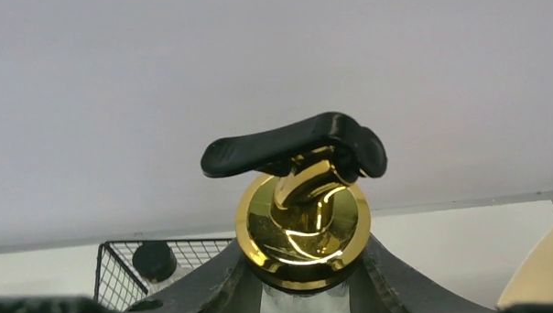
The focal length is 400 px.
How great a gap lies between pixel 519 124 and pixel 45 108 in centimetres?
64.2

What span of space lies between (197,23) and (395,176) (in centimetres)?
37.5

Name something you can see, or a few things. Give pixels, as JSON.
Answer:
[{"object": "clear bottle", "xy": [303, 234]}]

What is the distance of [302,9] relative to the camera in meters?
0.432

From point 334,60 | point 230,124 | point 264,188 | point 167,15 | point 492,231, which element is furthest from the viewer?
point 492,231

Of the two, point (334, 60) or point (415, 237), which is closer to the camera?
point (334, 60)

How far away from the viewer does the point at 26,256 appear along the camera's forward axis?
2.280 ft

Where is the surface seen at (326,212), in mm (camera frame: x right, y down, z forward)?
(14, 16, 108)

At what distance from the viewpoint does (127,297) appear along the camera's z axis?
19.44 inches

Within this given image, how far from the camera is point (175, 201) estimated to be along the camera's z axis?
654 mm

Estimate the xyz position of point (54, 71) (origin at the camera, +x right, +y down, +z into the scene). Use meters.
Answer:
(-0.253, -0.096, 0.481)

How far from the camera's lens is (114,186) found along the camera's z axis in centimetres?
62.3

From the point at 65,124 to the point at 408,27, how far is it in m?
0.444

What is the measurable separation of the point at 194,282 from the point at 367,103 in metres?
0.467

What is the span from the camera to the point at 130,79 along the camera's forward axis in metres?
0.490

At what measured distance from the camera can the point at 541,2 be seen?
0.426 m

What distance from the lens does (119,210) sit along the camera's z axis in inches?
26.13

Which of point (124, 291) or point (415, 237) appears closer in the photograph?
point (124, 291)
